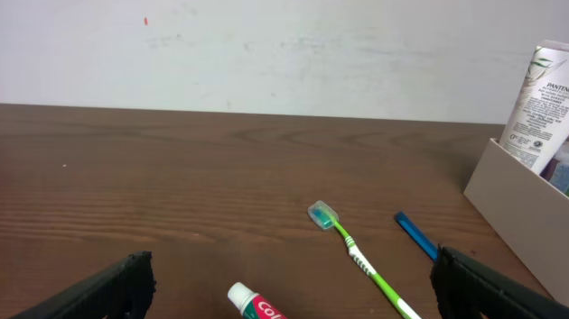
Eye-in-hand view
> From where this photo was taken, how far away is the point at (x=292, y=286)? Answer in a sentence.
The point at (x=292, y=286) is at a depth of 27.4 cm.
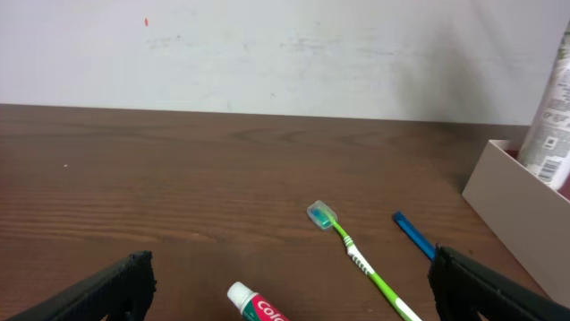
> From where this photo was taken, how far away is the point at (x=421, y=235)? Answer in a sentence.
The point at (x=421, y=235) is at a depth of 32.8 cm.
